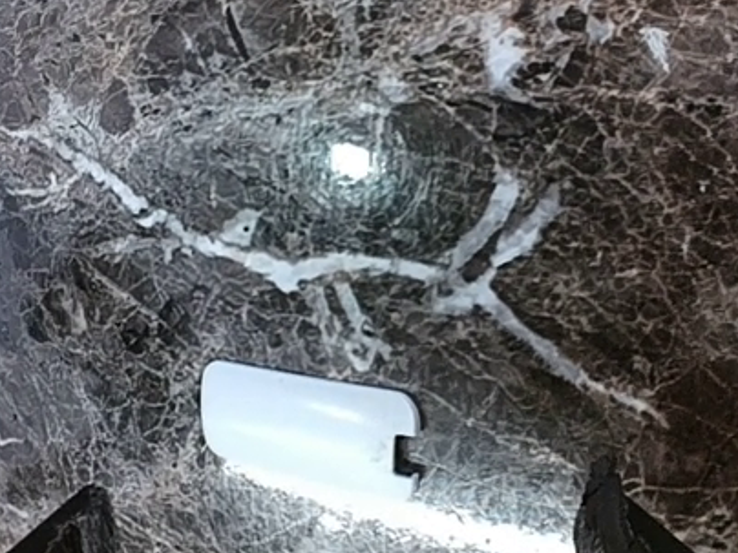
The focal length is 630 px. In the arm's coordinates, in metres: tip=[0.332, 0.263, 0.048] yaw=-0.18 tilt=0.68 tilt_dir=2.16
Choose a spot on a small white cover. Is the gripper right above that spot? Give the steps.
Small white cover: pixel (316, 431)
Going straight down, the gripper lands at: (432, 451)
Offset right in the picture ≈ -0.028 m
Offset up in the picture ≈ 0.001 m
Picture right, in the arm's axes = (cos(yaw), sin(yaw)) = (cos(-0.18), sin(-0.18)) = (0.984, -0.179)
Picture up, in the arm's axes = (-sin(yaw), cos(yaw)) = (0.179, 0.984)
Move = offset right * picture right + offset up * picture up = -0.028 * (0.984, -0.179) + 0.001 * (0.179, 0.984) = (-0.027, 0.006) m
Target = tip + move = (0.332, 0.263) + (-0.027, 0.006) = (0.305, 0.269) m
Length of the move = sqrt((-0.027)^2 + 0.006^2) = 0.028 m
Lined up (within 0.02 m)? 0.028 >= 0.02, so no
